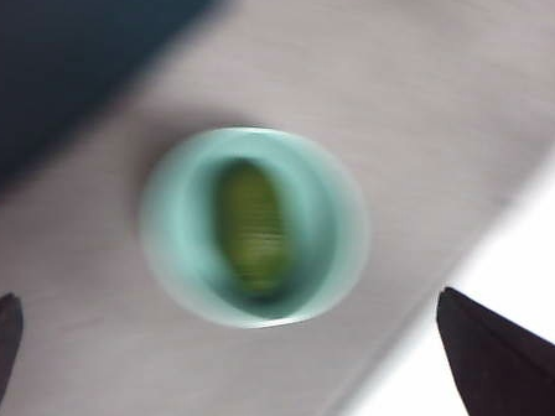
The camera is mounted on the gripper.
Prompt: What is the distance that the fingertips are from the avocado @ <250, 227>, in cm? Tell me briefly.
Response: Straight-line range from the fingertips to the avocado @ <250, 227>: 23 centimetres.

